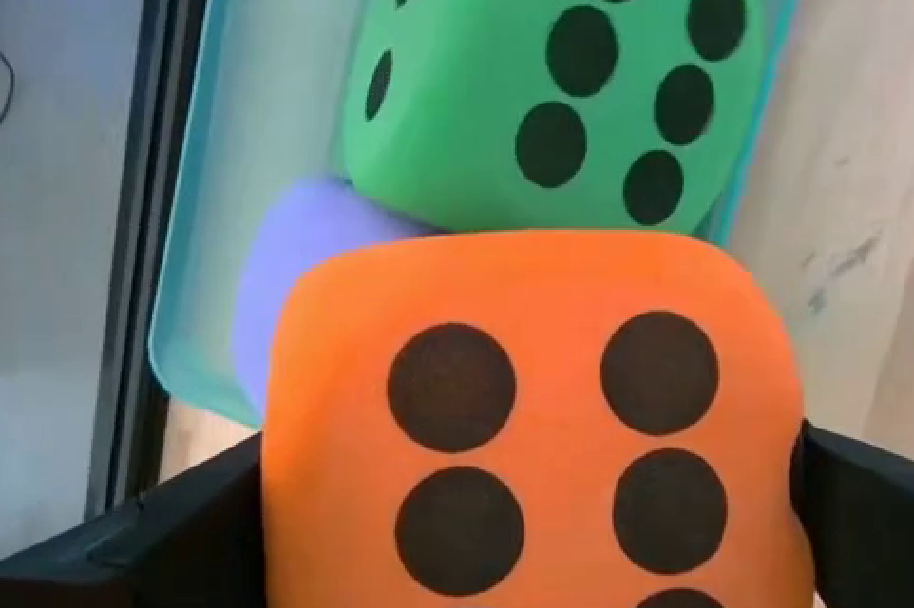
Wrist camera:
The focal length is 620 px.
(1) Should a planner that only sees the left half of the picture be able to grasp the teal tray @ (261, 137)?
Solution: Yes.
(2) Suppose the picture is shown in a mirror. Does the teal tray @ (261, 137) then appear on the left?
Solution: No.
